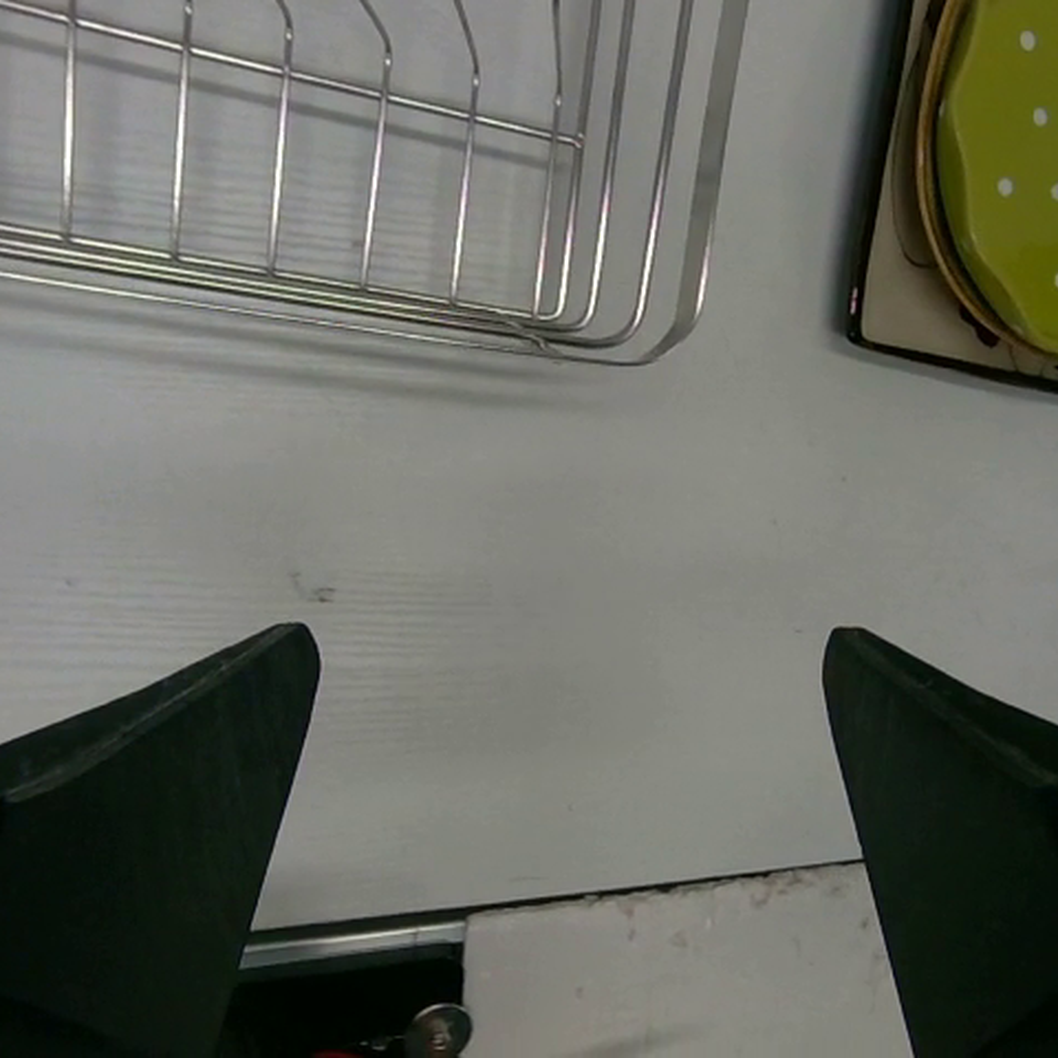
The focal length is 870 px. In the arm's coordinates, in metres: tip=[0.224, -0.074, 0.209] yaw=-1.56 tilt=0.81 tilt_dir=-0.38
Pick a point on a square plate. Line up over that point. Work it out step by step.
Square plate: pixel (891, 298)
Going straight down, the gripper lands at: (401, 516)
Offset right in the image ≈ 0.203 m
Offset up in the image ≈ 0.088 m
Image right, in the arm's axes = (cos(yaw), sin(yaw)) = (cos(-1.56), sin(-1.56)) = (0.011, -1.000)
Image up, in the arm's axes = (-sin(yaw), cos(yaw)) = (1.000, 0.011)
Move = offset right · image right + offset up · image up = 0.203 · (0.011, -1.000) + 0.088 · (1.000, 0.011) = (0.090, -0.202) m
Goal = tip + move = (0.224, -0.074) + (0.090, -0.202) = (0.314, -0.276) m
Length of the move = √(0.090² + (-0.202)²) = 0.221 m
Lined up before moving (within 0.02 m)? 0.221 ≥ 0.02, so no
